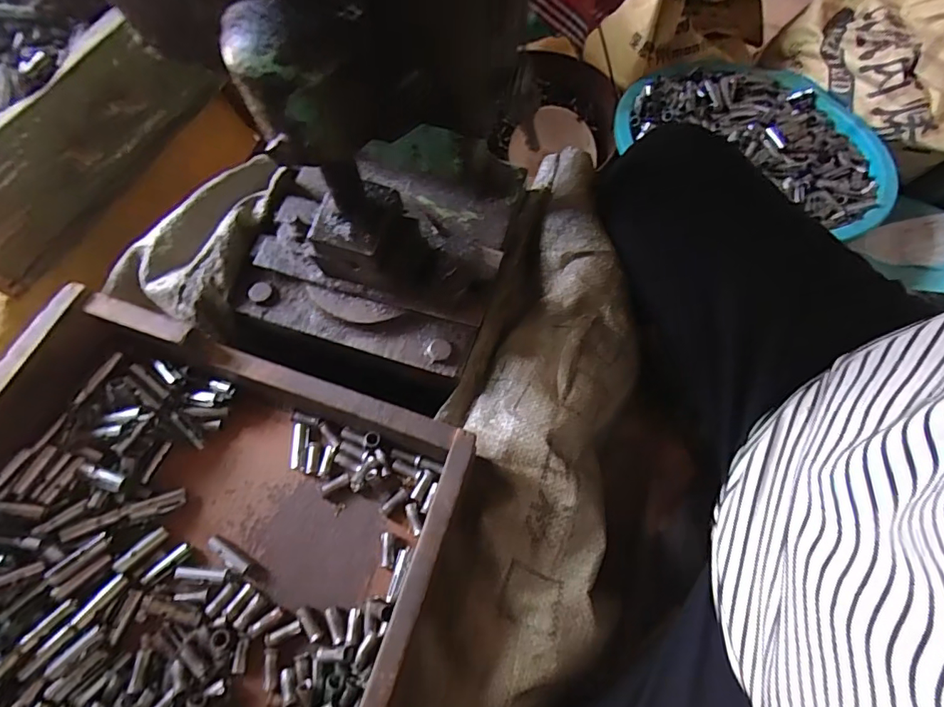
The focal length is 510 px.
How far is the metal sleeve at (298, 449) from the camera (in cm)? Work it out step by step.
Edge pixels: (301, 422), (296, 470)
Physical span ~ 3.9 cm
Span in the image = sqrt((301 - 296)**2 + (470 - 422)**2) = 48 px
Distance = focal length * physical span / span in the image = 510 * 3.9 / 48 = 41.4 cm
